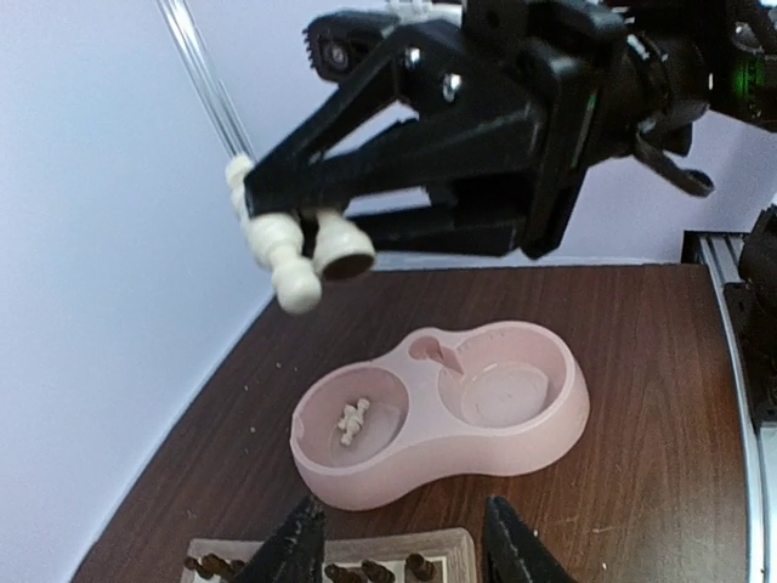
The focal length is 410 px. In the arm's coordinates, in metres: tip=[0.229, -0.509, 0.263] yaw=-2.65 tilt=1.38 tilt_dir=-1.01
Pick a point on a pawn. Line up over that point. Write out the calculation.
Pawn: at (344, 255)
Going straight down, the gripper lands: below the image
Error right in the image: about 0.000 m
Error up in the image: about 0.047 m
Image right, in the arm's axes = (cos(yaw), sin(yaw)) = (cos(-2.65), sin(-2.65)) = (-0.882, -0.472)
Image up, in the arm's axes = (-sin(yaw), cos(yaw)) = (0.472, -0.882)
Move = error right * image right + error up * image up = 0.000 * (-0.882, -0.472) + 0.047 * (0.472, -0.882) = (0.022, -0.041) m
Target = tip + move = (0.229, -0.509) + (0.022, -0.041) = (0.251, -0.550) m
Distance to move = sqrt(0.022^2 + (-0.041)^2) = 0.047 m
Lined up already (within 0.02 m)? 0.047 >= 0.02, so no
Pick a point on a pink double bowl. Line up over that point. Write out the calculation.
Pink double bowl: at (489, 400)
Going straight down, the gripper lands: below the image
Error right in the image: about 0.015 m
Error up in the image: about 0.225 m
Image right, in the arm's axes = (cos(yaw), sin(yaw)) = (cos(-2.65), sin(-2.65)) = (-0.882, -0.472)
Image up, in the arm's axes = (-sin(yaw), cos(yaw)) = (0.472, -0.882)
Move = error right * image right + error up * image up = 0.015 * (-0.882, -0.472) + 0.225 * (0.472, -0.882) = (0.093, -0.206) m
Target = tip + move = (0.229, -0.509) + (0.093, -0.206) = (0.322, -0.715) m
Distance to move = sqrt(0.093^2 + (-0.206)^2) = 0.226 m
Lined up already (within 0.02 m)? 0.226 >= 0.02, so no
